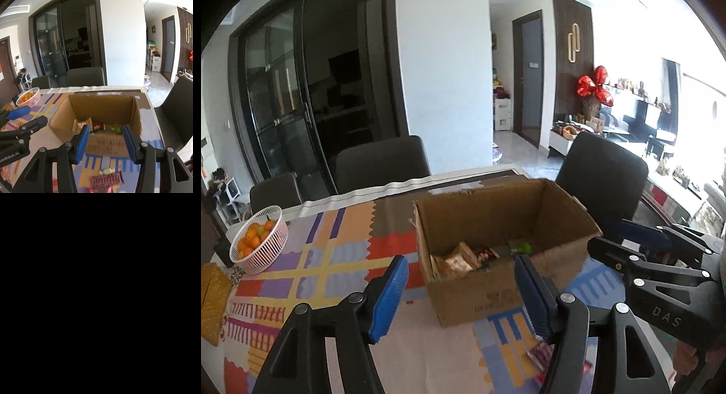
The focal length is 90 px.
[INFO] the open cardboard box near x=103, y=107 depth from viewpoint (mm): 319
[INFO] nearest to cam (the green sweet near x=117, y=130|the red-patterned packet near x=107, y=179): red-patterned packet
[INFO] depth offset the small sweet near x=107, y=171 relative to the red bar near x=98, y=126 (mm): -139
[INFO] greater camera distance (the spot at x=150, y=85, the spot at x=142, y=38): spot at x=150, y=85
